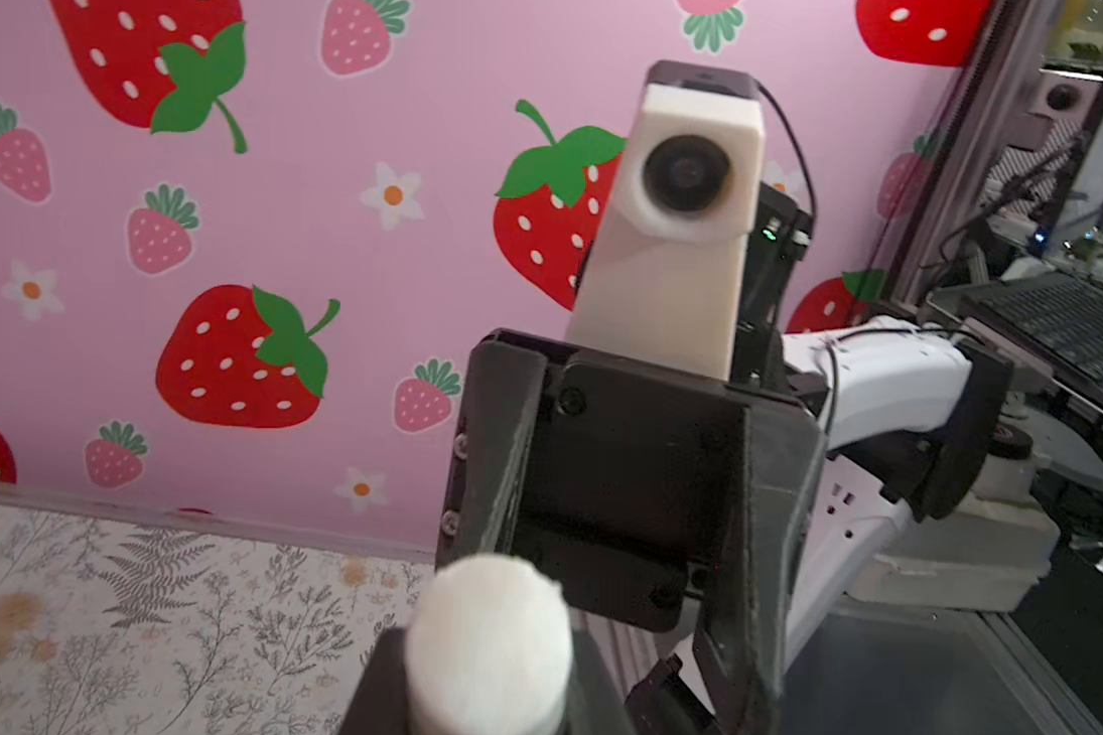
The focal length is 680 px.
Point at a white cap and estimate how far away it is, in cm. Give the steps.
Position in the image: (490, 639)
Opposite edges: (406, 669), (571, 669)
Size in pixels = 571 - 406 = 165 px
Real size ≈ 1.7 cm
Distance = focal length * real size / size in pixels = 680 * 1.7 / 165 = 7.0 cm
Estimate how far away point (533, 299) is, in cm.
68.5
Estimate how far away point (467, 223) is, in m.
0.658
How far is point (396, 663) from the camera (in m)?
0.085
